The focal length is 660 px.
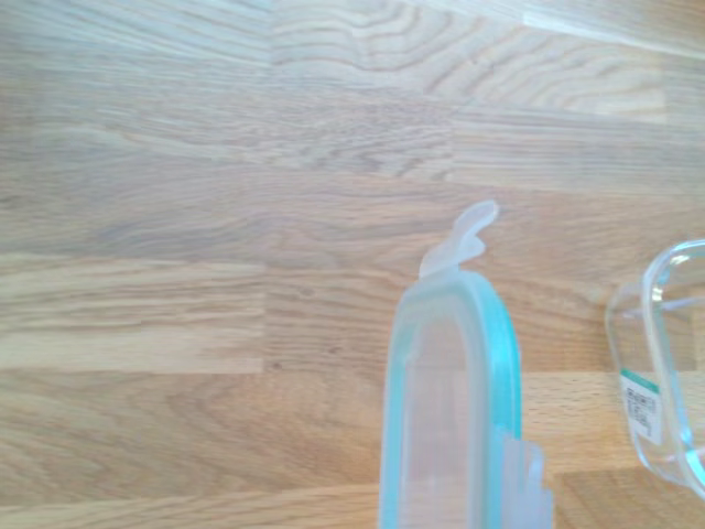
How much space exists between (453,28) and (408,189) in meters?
0.102

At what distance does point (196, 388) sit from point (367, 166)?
0.137 meters

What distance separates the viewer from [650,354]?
32.1 centimetres

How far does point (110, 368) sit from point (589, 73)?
1.030 ft

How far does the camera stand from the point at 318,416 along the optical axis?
0.304 meters

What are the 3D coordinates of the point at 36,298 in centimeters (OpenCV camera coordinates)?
(-13.4, 1.2, 27.6)

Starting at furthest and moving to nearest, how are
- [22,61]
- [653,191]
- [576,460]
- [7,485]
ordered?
[653,191] > [576,460] > [22,61] > [7,485]

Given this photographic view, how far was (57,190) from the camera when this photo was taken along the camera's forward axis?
0.940 feet

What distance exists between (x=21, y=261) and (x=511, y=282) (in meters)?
0.234

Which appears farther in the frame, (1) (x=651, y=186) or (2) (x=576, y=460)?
(1) (x=651, y=186)

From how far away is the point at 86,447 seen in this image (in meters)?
0.271

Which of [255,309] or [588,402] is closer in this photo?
[255,309]

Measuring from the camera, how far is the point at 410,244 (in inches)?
13.26

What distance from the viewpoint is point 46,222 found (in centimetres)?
28.2

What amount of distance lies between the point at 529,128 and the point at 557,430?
0.547ft

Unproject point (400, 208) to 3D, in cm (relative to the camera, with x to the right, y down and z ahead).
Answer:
(2.0, -3.1, 33.9)

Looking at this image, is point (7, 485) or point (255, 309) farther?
point (255, 309)

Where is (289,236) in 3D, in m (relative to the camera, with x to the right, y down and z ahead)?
(-0.035, -0.015, 0.317)

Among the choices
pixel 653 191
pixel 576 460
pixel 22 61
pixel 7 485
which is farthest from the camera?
pixel 653 191

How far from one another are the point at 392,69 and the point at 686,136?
0.197m

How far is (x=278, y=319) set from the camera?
30.7cm

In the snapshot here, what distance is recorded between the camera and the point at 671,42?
428mm

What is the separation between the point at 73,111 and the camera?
0.968 ft
